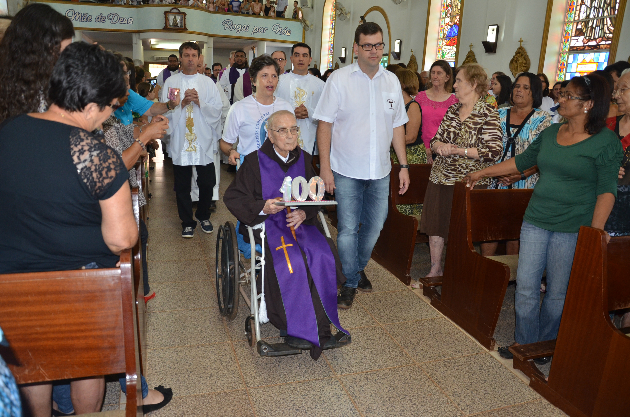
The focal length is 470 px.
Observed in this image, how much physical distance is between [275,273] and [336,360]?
1.99 ft

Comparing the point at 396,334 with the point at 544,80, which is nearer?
the point at 396,334

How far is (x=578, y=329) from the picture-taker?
2.18m

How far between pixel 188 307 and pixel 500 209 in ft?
7.22

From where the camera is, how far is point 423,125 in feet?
13.7

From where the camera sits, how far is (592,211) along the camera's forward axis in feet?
7.80

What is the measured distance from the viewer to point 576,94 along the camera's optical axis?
2.25m

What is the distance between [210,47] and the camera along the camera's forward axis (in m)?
16.6

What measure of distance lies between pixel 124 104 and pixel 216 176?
120 inches

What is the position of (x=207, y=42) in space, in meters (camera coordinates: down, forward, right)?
(-5.83, 16.36, -3.76)

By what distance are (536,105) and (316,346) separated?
2367mm

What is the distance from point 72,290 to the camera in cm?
129

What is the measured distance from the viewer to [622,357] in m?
1.94

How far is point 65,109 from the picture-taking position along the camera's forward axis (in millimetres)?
1356

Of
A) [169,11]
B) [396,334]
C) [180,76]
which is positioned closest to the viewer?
[396,334]

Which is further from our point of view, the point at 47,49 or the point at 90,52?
the point at 47,49

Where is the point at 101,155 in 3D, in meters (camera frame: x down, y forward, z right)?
(-0.15, 1.33, -0.61)

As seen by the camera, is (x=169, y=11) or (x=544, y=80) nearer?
(x=544, y=80)

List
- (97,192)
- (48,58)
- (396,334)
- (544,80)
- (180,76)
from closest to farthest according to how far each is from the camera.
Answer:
(97,192), (48,58), (396,334), (180,76), (544,80)

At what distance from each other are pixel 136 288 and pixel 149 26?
51.5ft

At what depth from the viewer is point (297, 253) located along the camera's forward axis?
257cm

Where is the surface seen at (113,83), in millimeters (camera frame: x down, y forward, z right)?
(-372, 1390, -601)

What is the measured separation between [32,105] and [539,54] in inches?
322
